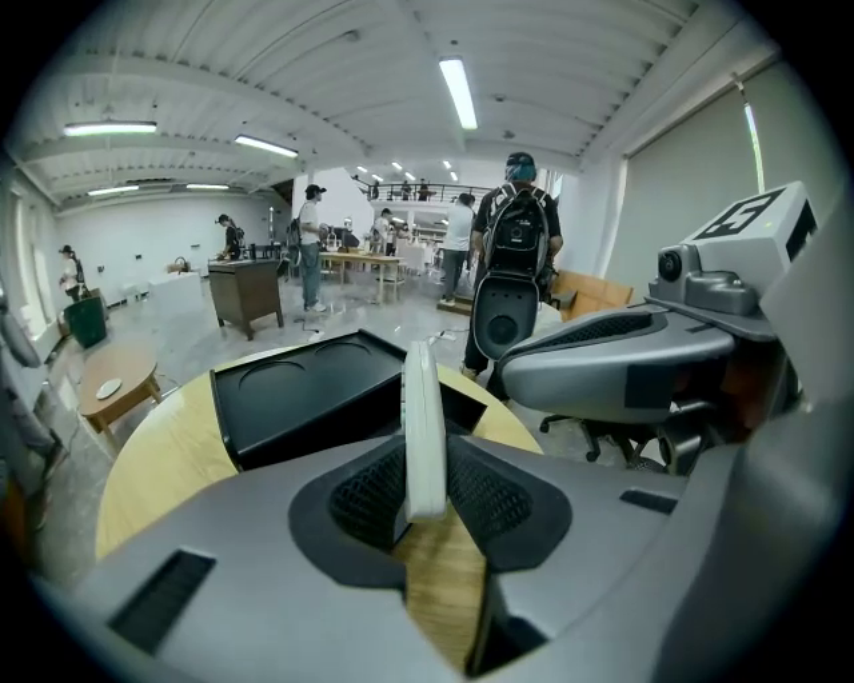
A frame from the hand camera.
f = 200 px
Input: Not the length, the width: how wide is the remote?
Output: 0.020 m
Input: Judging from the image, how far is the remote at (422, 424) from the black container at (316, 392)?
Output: 0.166 m
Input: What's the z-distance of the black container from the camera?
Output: 0.210 m
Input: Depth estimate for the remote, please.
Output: 0.098 m
